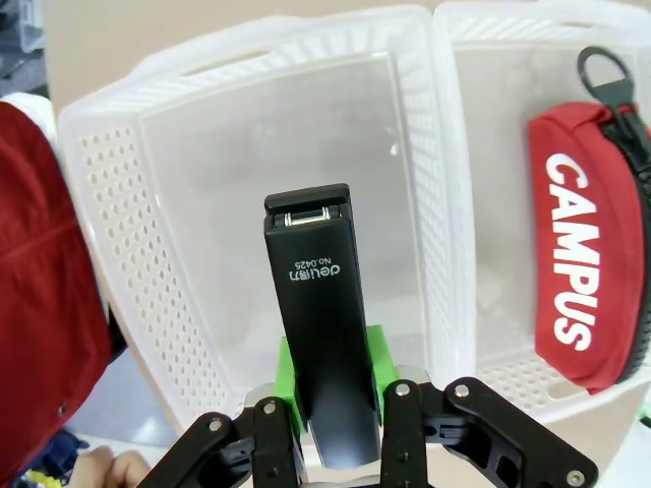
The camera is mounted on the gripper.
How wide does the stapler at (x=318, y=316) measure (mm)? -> 25mm
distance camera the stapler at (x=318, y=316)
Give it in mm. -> 115mm
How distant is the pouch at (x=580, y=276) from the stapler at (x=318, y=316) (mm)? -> 212mm
